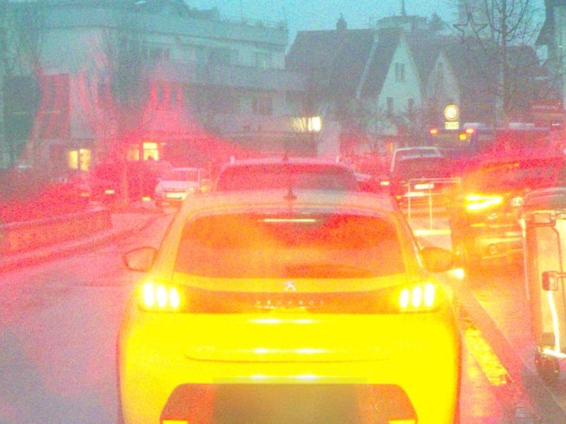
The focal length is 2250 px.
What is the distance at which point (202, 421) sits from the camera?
34.5ft

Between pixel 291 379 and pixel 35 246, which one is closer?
pixel 291 379

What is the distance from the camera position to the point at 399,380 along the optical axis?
1051 centimetres

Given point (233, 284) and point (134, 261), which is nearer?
point (233, 284)

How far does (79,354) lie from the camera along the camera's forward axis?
10604 mm

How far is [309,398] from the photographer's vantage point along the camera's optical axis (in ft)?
34.3

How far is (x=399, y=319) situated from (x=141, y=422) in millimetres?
1308

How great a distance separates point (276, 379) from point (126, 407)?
28.4 inches

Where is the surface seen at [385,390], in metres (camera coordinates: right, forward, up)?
(0.48, 10.46, -0.83)

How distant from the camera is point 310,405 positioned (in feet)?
34.3

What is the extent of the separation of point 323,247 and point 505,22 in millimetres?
24904

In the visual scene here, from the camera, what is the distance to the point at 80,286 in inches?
419

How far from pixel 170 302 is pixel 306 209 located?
878mm

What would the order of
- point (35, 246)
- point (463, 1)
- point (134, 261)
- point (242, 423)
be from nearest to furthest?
point (242, 423), point (134, 261), point (463, 1), point (35, 246)

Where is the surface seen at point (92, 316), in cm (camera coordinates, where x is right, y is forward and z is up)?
(-88, 1043, -48)

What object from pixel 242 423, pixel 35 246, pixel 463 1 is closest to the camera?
pixel 242 423

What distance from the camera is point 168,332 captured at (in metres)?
10.6

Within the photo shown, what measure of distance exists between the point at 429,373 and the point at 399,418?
26cm

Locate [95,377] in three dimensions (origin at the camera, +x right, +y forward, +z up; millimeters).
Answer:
(-861, 10366, -756)

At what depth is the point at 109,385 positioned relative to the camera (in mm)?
10575

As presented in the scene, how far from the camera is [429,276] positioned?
1074 cm

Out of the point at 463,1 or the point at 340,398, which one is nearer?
the point at 340,398

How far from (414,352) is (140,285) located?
1.33m
